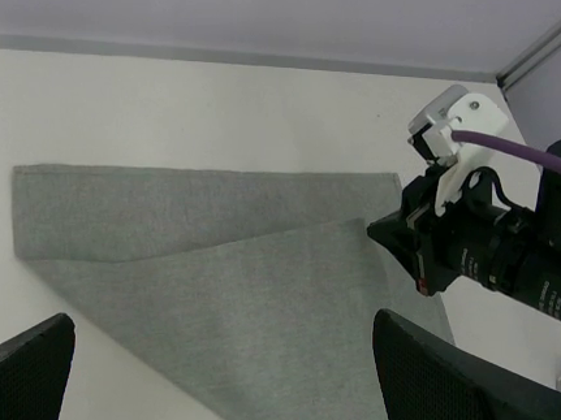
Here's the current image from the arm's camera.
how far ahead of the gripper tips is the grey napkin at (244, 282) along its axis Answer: 0.244 m
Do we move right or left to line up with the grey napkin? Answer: Right
